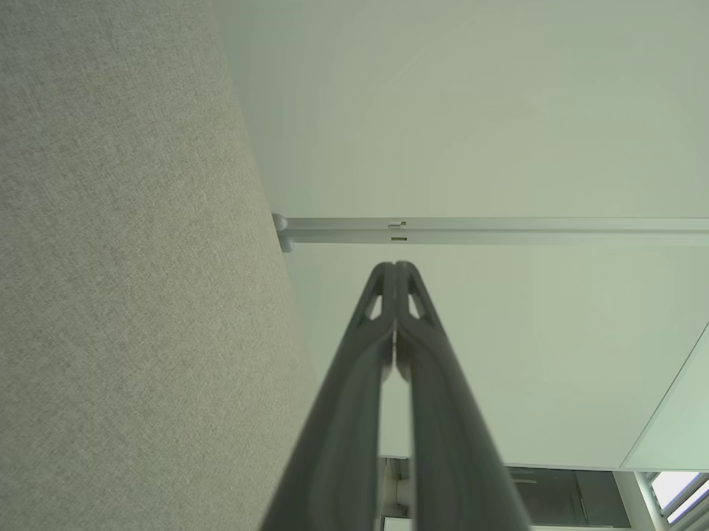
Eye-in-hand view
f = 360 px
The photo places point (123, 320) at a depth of 223 mm.
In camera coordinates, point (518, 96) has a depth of 535 mm.
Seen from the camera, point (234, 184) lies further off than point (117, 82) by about 127 mm.
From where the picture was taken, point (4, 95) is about 155 mm away.
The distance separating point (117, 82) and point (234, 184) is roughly 134 mm.
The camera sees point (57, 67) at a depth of 177 mm.
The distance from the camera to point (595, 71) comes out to 496 mm.
